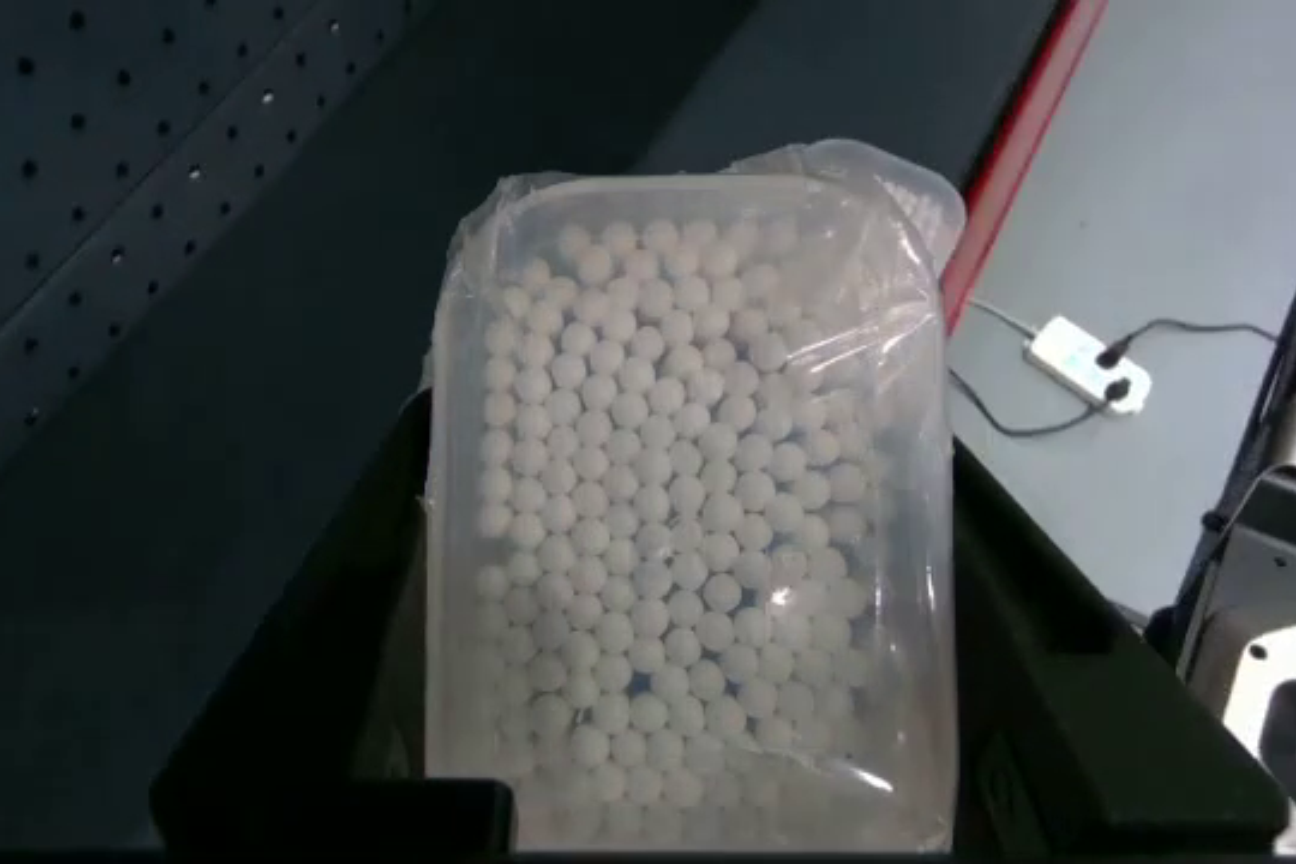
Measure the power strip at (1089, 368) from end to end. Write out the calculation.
True size ≈ 18.7 cm
Endpoints: (1038, 335), (1143, 402)
Size in the image = √((1143 − 1038)² + (402 − 335)²) = 125 px
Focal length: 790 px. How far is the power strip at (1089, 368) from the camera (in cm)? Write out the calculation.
Depth = focal length × true size / size in the image = 790 × 18.7 / 125 = 118.2 cm
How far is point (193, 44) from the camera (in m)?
0.320
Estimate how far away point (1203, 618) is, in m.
0.404
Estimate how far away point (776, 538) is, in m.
0.104
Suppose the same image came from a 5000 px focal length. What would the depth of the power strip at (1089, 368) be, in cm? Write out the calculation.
Depth = focal length × true size / size in the image = 5000 × 18.7 / 125 = 748.0 cm
